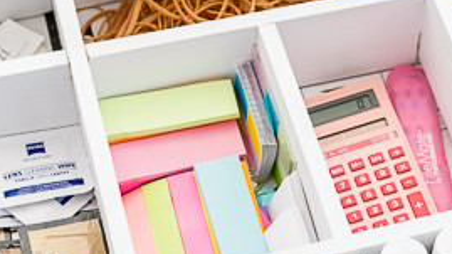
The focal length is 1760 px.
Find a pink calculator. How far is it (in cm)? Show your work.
Position in the image: (368, 157)
Opposite edges: (336, 88), (399, 221)
Apparent size = √((399 − 336)² + (221 − 88)²) = 147 px
Physical size ≈ 8.4 cm
Depth = focal length × physical size ÷ apparent size = 1760 × 8.4 ÷ 147 = 100.6 cm
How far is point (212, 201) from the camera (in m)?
0.988
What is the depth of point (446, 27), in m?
0.994
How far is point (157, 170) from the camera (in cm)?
100.0
